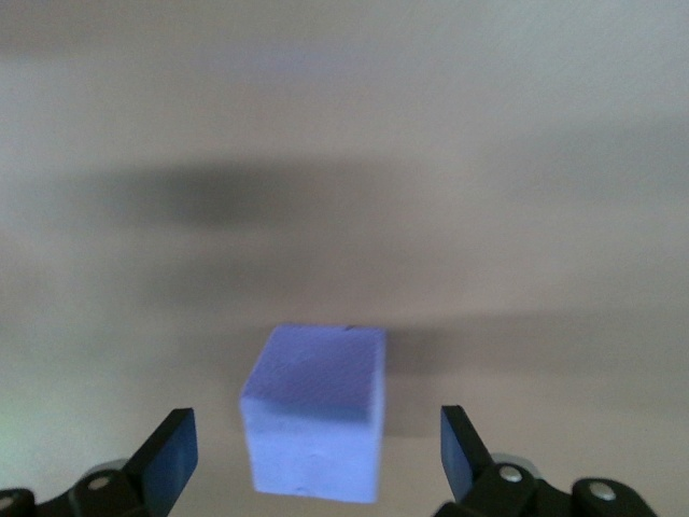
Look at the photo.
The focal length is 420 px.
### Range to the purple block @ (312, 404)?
0.17 m

